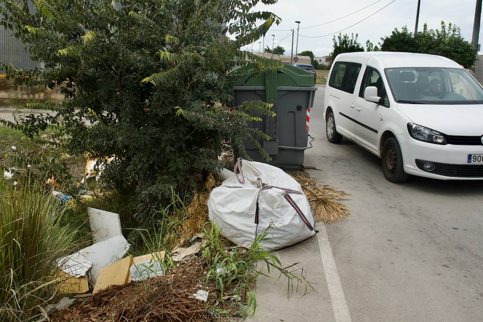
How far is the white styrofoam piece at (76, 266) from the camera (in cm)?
378.2
